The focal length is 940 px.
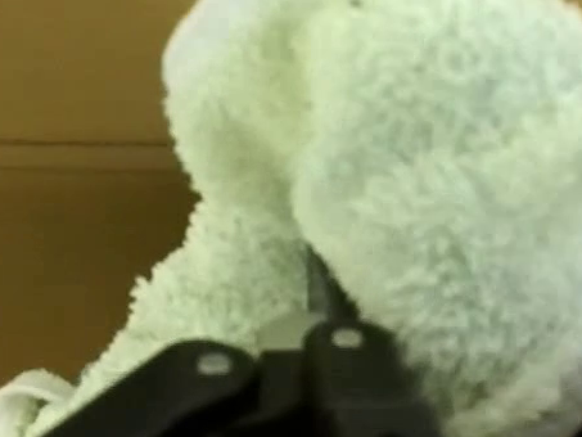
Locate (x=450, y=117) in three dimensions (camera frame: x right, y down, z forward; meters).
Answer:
(0.022, -0.014, 0.131)

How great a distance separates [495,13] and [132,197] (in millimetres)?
124

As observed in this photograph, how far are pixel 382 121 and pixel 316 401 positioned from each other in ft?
0.134

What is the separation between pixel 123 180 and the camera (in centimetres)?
22.9

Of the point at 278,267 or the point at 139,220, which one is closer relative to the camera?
the point at 278,267

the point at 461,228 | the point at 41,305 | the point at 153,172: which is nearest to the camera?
the point at 461,228

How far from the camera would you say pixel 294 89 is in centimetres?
14.1

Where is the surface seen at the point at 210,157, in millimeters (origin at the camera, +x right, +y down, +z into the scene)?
(-13, -10, 148)

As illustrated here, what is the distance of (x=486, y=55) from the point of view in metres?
0.130

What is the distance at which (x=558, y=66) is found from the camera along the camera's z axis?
0.132m

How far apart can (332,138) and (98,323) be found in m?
0.184

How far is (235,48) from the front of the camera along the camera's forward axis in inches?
5.52

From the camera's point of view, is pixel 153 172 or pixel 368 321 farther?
pixel 153 172

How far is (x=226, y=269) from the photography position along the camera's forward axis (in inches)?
6.03

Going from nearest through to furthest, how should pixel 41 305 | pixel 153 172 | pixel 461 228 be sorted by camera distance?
pixel 461 228 → pixel 153 172 → pixel 41 305

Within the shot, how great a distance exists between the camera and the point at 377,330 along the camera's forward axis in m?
0.130

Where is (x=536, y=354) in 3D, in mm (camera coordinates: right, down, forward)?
(34, 19, 132)

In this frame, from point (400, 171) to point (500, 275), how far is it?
20 millimetres

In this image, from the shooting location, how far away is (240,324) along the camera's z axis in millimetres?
154

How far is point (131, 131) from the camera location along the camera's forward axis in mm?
223

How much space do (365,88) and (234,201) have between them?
0.105 ft

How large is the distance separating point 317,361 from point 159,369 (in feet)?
0.067

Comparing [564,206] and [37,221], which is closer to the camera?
[564,206]
